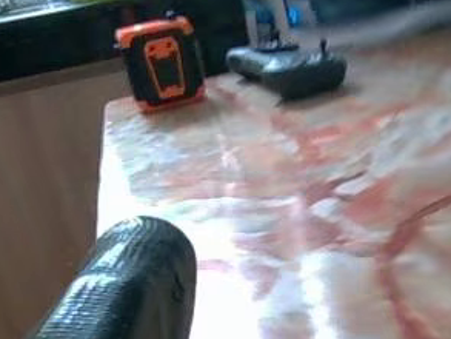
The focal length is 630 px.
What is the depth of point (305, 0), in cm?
88.6
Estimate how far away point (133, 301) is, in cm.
7.5
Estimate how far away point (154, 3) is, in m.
0.958
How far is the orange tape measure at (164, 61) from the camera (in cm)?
64.7
